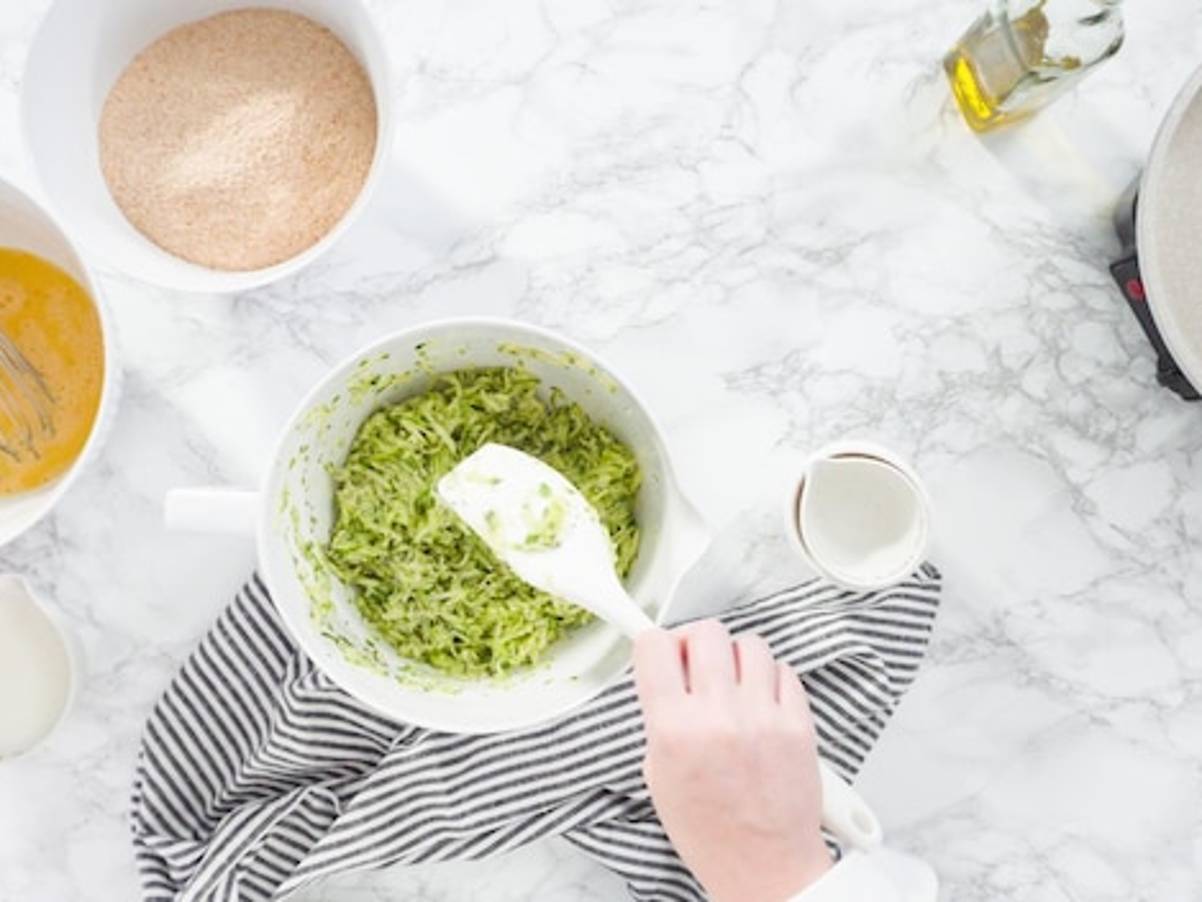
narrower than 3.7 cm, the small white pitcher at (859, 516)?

No.

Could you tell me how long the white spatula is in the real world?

27.8 cm.

